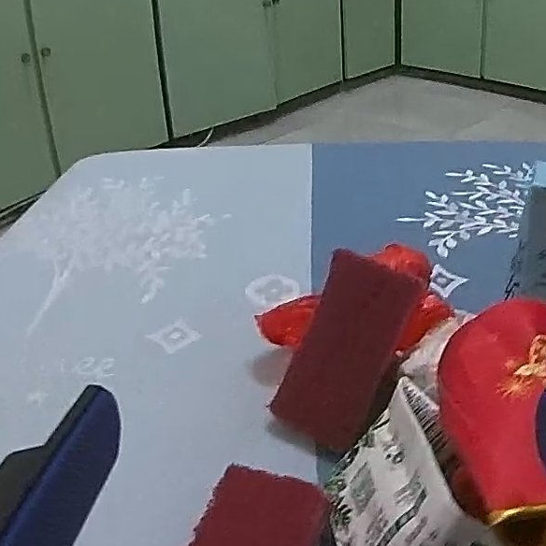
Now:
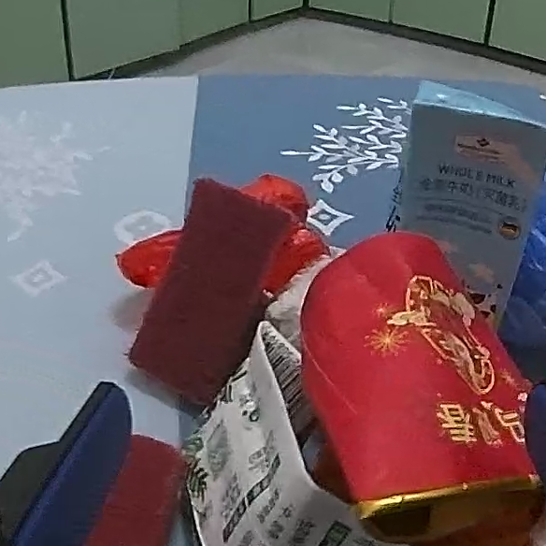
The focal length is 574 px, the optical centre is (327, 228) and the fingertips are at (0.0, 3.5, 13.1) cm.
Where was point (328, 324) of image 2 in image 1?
[465, 378]
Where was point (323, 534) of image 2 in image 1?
out of view
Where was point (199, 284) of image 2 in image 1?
[338, 345]
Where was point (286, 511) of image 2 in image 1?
[432, 535]
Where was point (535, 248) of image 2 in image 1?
out of view
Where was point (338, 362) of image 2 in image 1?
[476, 409]
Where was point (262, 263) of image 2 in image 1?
[396, 325]
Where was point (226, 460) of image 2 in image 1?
[371, 497]
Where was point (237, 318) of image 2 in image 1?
[372, 374]
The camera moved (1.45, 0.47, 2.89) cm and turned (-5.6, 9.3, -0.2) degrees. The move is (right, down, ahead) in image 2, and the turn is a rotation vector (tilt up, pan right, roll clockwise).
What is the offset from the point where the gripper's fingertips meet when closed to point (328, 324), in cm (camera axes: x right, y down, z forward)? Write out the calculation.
Match in image 1: (465, 378)
Lens distortion: too large to triangulate
Depth by eye: about 14.3 cm
Right of the camera = (x - centre x) * depth / focal length = (328 - 327) * 14.3 / 574 = 0.0 cm
Down from the camera = (y - centre y) * depth / focal length = (324 - 228) * 14.3 / 574 = 2.4 cm
Offset = (right, down, depth) - fingertips = (0.0, 2.4, 14.3) - (0.0, 3.5, 13.1) = (0.0, -1.1, 1.2) cm
Between the fingers? maybe
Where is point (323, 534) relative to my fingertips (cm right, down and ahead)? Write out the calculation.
Match in image 1: out of view, so can't triangulate
Depth by eye: about 12.5 cm
Right of the camera: about -0.1 cm
Down from the camera: about 7.4 cm
Offset = (right, down, depth) - fingertips = (-0.1, 7.4, 12.5) - (0.0, 3.5, 13.1) = (-0.1, 3.9, -0.6) cm
Between the fingers? no
